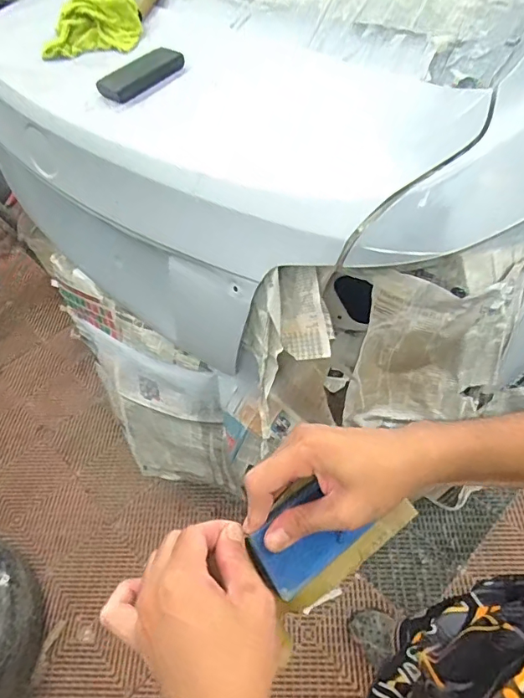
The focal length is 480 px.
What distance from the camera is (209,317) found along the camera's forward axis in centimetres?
79.5

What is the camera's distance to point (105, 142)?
2.255 feet

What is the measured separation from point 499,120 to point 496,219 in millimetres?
255

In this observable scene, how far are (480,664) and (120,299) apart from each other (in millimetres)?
889

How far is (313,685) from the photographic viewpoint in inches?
45.50

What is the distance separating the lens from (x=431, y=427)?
35.4cm

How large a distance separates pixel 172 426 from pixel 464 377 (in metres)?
0.67

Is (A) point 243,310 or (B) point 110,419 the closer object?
(A) point 243,310

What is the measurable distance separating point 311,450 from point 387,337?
0.41m

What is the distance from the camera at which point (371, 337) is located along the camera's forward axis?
0.71 metres

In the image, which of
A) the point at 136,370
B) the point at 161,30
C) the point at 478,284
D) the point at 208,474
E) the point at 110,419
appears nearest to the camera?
the point at 478,284

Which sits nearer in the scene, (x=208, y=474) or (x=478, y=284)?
(x=478, y=284)

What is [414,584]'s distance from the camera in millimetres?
1261

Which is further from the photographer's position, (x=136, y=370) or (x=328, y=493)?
(x=136, y=370)

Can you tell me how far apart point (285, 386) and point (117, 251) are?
39.9 centimetres

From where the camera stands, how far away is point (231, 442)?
3.326 feet

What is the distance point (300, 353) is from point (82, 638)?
1.05 m

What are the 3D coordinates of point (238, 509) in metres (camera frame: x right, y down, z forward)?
(-0.071, 0.478, 1.434)

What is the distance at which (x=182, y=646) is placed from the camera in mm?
264

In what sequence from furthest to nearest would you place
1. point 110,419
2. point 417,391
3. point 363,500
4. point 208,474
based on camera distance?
point 110,419 → point 208,474 → point 417,391 → point 363,500

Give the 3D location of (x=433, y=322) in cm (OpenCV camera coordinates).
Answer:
(23.3, -3.6, 65.4)

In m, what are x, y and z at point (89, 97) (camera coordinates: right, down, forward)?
(-0.268, -0.389, 0.744)

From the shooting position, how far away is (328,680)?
1.16 m
